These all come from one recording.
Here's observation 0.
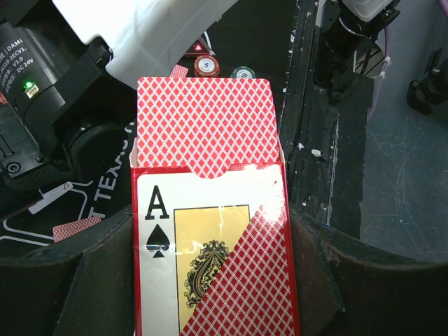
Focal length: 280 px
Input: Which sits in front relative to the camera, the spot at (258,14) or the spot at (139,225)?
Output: The spot at (139,225).
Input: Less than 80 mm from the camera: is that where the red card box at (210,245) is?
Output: Nope.
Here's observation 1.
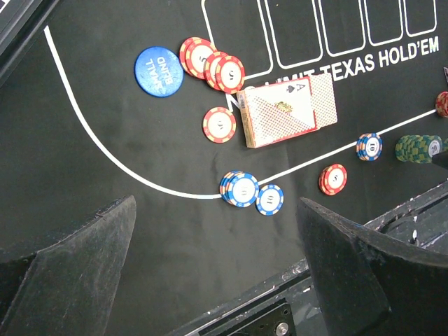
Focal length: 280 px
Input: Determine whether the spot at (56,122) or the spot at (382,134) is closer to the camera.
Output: The spot at (56,122).
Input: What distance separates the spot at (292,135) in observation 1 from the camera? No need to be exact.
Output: About 326 mm.
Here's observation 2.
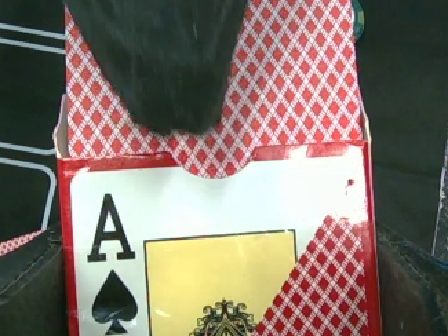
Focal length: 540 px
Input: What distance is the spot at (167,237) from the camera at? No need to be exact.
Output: About 108 mm.
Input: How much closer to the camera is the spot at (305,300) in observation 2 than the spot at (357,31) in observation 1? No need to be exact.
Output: 287 mm.
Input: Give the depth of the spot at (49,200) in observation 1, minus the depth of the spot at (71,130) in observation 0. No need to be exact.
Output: 110 mm.
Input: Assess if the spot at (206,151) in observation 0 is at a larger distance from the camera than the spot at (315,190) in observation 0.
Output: Nope.
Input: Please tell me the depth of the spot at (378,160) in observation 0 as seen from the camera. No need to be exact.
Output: About 470 mm.
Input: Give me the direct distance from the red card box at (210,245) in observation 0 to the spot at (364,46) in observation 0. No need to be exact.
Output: About 580 mm.
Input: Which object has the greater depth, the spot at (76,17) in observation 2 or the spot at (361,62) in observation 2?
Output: The spot at (361,62) in observation 2.
